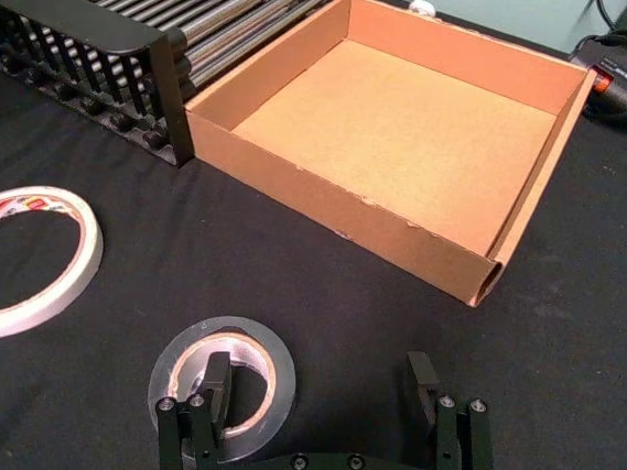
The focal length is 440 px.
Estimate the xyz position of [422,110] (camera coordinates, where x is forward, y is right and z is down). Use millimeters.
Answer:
(327, 82, -94)

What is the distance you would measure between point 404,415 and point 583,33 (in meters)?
0.371

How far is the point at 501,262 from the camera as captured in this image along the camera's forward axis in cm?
19.6

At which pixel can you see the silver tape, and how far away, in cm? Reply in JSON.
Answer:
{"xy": [273, 367], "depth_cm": 19.0}

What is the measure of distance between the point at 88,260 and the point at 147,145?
9.9 cm

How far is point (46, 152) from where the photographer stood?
0.944 feet

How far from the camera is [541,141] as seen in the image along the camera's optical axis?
310 mm

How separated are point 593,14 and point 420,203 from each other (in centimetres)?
25.6

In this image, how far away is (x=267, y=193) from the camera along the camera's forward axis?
267 millimetres

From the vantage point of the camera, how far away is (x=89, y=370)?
0.197 metres

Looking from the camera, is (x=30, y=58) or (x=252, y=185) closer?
(x=252, y=185)

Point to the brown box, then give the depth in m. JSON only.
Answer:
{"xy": [334, 200], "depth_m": 0.233}

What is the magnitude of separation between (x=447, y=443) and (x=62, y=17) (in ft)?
0.893

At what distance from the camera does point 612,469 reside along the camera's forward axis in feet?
0.593

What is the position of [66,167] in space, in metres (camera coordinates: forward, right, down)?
(0.280, -0.162, -0.044)

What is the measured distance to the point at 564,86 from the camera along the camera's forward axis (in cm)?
31.3

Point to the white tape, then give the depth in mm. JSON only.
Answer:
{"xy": [84, 255], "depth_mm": 223}

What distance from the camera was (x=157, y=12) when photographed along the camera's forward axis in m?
0.391

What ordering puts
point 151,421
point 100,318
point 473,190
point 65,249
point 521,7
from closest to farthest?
point 151,421 → point 100,318 → point 65,249 → point 473,190 → point 521,7
